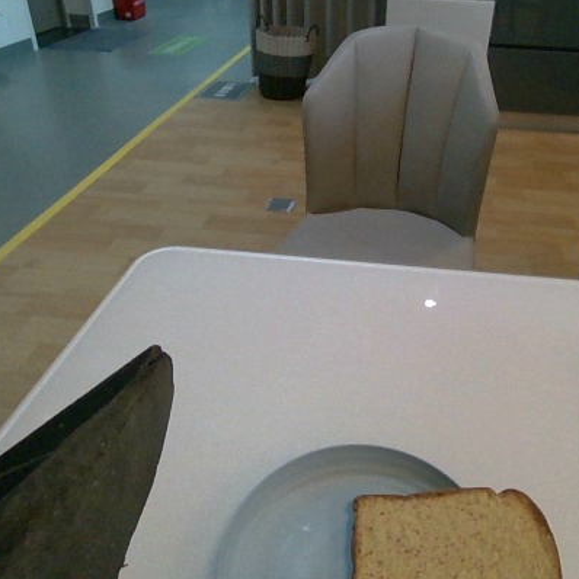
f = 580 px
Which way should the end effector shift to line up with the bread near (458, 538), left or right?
right

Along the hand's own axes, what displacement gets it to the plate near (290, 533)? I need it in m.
0.059 left, then 0.339 down, then 0.196 forward

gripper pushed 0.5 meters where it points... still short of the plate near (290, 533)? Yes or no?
No

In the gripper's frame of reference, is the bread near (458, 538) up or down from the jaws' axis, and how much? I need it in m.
0.307 down

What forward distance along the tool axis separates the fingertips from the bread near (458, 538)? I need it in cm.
17.0

